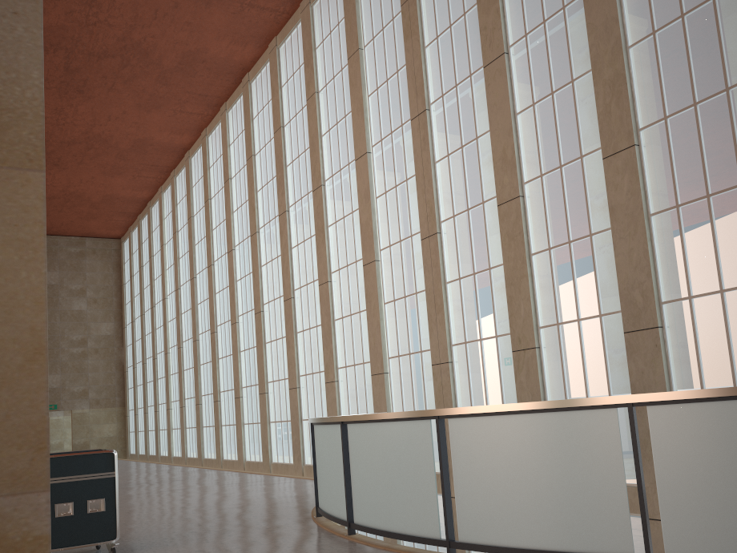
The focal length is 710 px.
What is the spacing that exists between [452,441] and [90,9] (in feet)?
81.3

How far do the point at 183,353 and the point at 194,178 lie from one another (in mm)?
10201

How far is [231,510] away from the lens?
1439cm

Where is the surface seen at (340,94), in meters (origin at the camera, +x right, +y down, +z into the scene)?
(-0.98, -6.25, 24.82)

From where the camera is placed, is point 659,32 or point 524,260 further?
point 524,260

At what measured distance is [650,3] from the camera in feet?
44.7

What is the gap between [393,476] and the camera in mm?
9195

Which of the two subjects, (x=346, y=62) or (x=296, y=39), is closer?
(x=346, y=62)

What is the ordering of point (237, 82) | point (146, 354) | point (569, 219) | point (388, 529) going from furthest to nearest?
point (146, 354) > point (237, 82) > point (569, 219) > point (388, 529)

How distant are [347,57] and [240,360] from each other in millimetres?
15072

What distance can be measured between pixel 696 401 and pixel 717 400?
0.59ft

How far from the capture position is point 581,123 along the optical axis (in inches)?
591

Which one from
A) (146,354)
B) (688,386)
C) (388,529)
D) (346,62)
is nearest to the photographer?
(388,529)

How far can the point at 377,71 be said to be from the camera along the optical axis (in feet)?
74.1

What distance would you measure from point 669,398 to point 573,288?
842 centimetres

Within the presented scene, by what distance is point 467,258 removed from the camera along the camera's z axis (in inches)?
719

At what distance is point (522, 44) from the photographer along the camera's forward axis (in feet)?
54.9

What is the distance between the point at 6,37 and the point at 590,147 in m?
12.2

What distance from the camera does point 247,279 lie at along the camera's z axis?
3238cm

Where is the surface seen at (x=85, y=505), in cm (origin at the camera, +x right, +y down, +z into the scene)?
(-404, 326, 996)

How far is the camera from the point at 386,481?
9.34m

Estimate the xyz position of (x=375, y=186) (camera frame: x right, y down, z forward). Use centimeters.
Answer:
(21, -281, 2243)

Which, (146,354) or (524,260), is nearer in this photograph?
(524,260)
